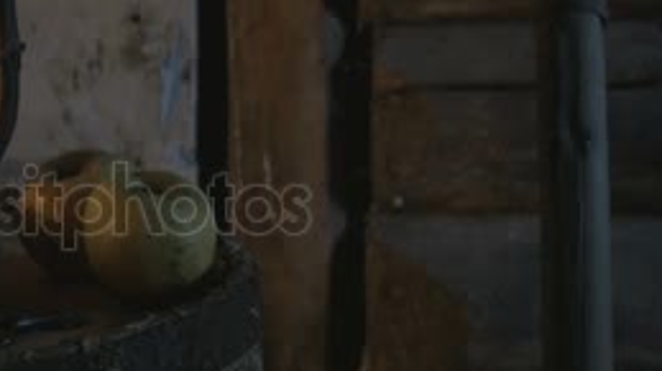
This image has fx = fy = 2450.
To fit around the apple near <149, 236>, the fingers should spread 2.5 inches.
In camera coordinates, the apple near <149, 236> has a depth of 46.2 inches.
